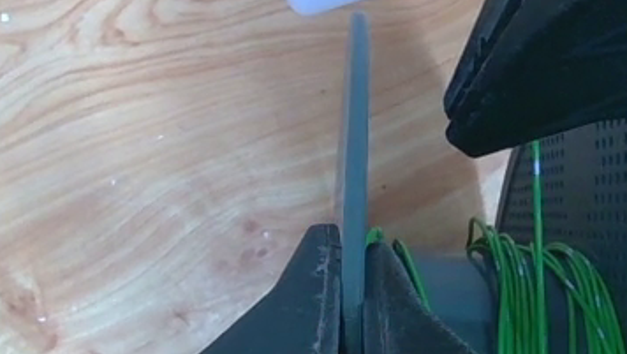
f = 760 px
**Question:** What is the distance between the camera and the point at [18, 245] (centimeters)? Leave out the unit.
**Answer:** 30.3

**Question:** How much distance separates the camera from the point at [624, 335] (centimeters)? Leave out the unit.
**Answer:** 16.1

**Question:** The point at [596, 242] and the point at [159, 118]: which one is nearer to the camera?
**Answer:** point at [596, 242]

**Question:** Camera distance of the point at [582, 161] (centimeters)? Leave out the unit.
**Answer:** 19.1

